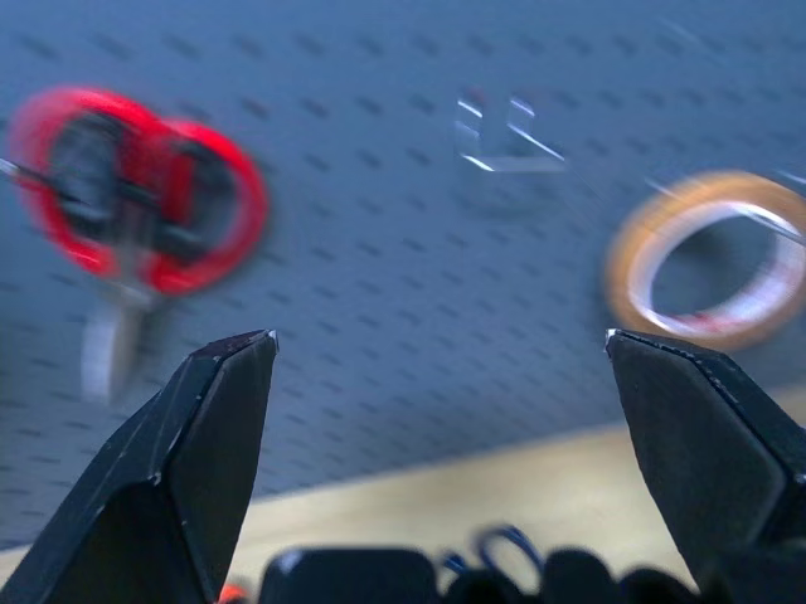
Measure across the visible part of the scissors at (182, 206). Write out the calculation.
True span ≈ 8.4 cm
Edges: (63, 252), (260, 178)
Span in pixels = √((260 − 63)² + (252 − 178)²) = 210 px
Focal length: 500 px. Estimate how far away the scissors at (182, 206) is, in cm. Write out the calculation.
Distance from the camera = focal length × true span / span in pixels = 500 × 8.4 / 210 = 20.0 cm
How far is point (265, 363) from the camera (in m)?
0.10
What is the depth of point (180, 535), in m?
0.07
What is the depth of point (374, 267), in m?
0.26
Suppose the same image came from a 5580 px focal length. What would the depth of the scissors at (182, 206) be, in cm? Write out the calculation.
Distance from the camera = focal length × true span / span in pixels = 5580 × 8.4 / 210 = 223.2 cm
